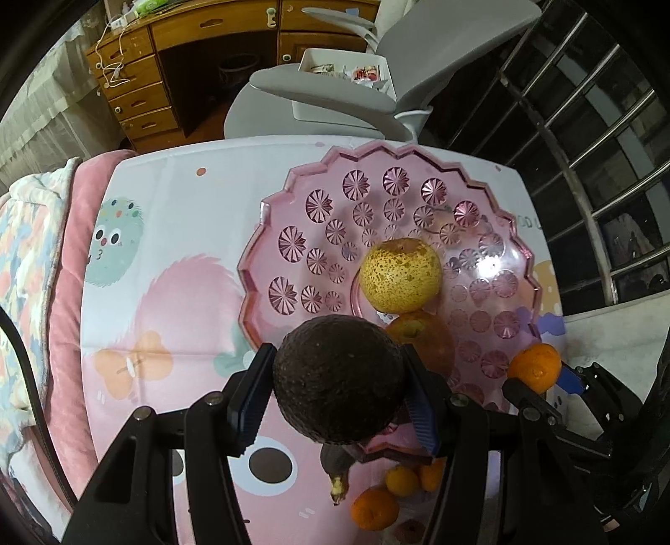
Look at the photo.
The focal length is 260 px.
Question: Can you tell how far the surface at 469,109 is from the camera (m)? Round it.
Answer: 0.59 m

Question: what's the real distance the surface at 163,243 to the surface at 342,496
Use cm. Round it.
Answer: 32 cm

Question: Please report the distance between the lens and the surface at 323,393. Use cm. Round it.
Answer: 8 cm

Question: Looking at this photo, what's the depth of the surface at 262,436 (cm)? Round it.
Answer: 20 cm

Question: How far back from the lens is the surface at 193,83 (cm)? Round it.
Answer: 85 cm

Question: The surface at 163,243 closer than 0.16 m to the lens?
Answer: no

